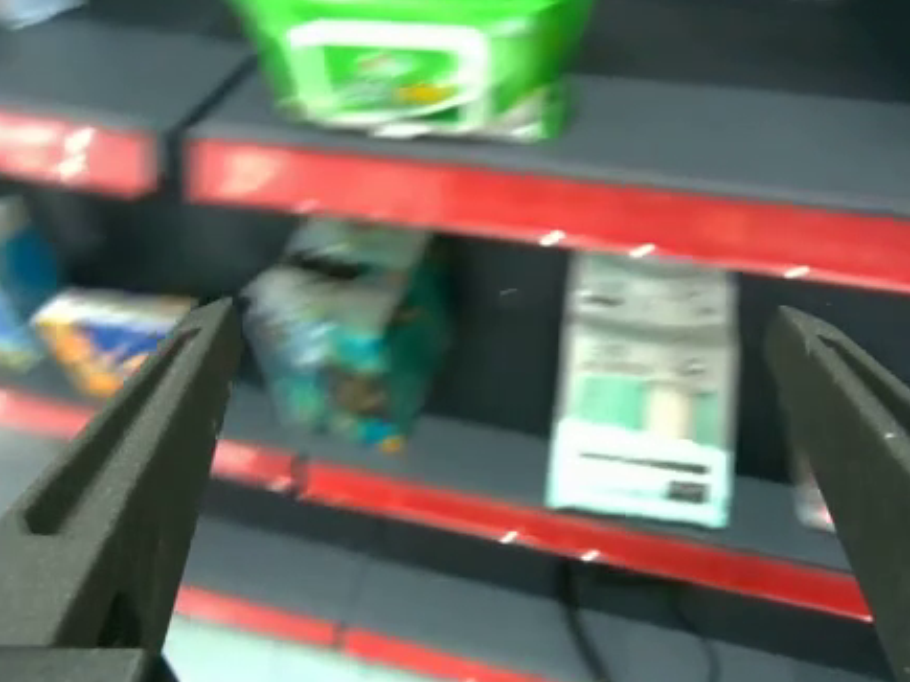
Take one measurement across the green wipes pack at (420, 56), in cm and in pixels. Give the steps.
Physical size ~ 19.0 cm
Edges: (260, 56), (570, 56)
Size in pixels = 570 - 260 = 310 px
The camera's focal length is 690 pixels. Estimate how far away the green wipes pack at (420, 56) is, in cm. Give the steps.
Depth = focal length * physical size / size in pixels = 690 * 19.0 / 310 = 42.3 cm
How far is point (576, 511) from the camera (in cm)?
67.1
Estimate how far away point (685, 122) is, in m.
0.45
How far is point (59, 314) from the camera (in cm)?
68.2
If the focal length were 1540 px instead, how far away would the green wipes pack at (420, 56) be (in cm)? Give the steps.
Depth = focal length * physical size / size in pixels = 1540 * 19.0 / 310 = 94.4 cm
